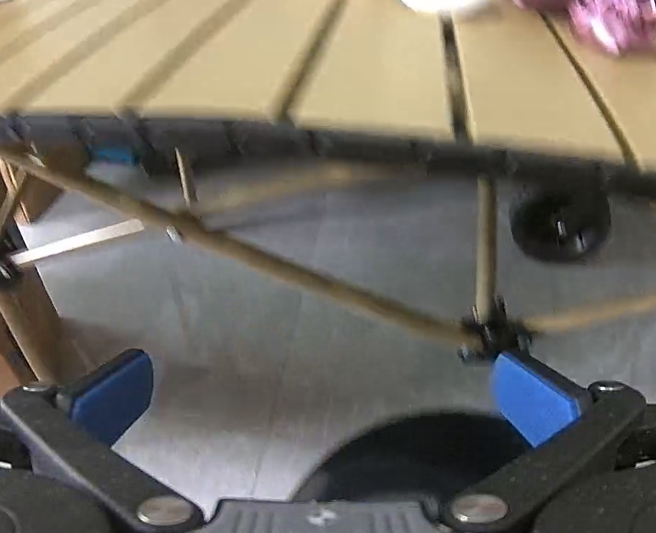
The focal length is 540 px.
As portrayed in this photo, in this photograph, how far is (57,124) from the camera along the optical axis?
181mm

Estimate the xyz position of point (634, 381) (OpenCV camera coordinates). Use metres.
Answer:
(0.435, 0.171, 0.662)

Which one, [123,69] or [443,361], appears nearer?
[123,69]

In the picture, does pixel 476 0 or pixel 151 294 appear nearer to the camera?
pixel 476 0

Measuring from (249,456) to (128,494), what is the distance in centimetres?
58.1

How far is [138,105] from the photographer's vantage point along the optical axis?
0.184 m

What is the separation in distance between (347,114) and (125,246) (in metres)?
0.791

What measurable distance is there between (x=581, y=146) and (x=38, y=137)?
0.658 ft

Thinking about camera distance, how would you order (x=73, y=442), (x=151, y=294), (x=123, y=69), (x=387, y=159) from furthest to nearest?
(x=151, y=294), (x=123, y=69), (x=387, y=159), (x=73, y=442)

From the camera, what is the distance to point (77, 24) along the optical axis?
27.6 cm

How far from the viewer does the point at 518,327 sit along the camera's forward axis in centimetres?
33.5

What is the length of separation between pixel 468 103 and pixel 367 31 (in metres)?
0.085

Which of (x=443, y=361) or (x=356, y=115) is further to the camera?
(x=443, y=361)

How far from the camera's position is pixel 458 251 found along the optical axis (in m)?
0.868

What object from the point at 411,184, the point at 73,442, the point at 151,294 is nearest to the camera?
the point at 73,442

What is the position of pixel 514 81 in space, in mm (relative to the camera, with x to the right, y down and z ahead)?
(77, -74, 200)

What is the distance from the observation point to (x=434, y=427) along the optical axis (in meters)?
0.349

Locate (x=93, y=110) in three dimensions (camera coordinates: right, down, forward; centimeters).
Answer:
(-8.9, -5.8, 18.3)

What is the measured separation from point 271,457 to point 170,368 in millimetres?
194

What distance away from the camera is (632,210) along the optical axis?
94.5 centimetres

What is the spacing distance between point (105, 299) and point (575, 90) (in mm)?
758

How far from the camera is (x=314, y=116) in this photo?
0.572 ft

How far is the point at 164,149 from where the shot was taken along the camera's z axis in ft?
0.585
